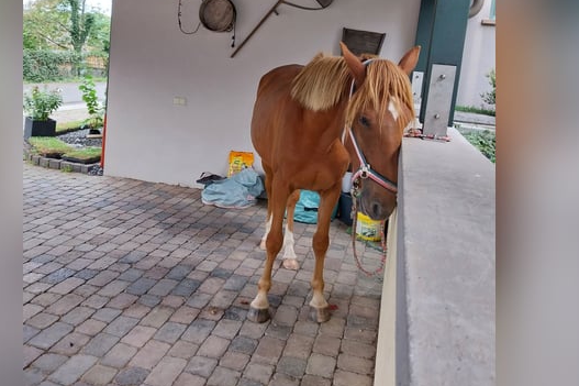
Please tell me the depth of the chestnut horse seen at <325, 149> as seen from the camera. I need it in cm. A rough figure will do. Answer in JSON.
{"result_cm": 293}
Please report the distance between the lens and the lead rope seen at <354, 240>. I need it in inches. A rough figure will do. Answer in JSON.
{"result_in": 100}
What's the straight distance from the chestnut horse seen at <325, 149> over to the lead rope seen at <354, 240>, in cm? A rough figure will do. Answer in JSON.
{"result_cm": 59}
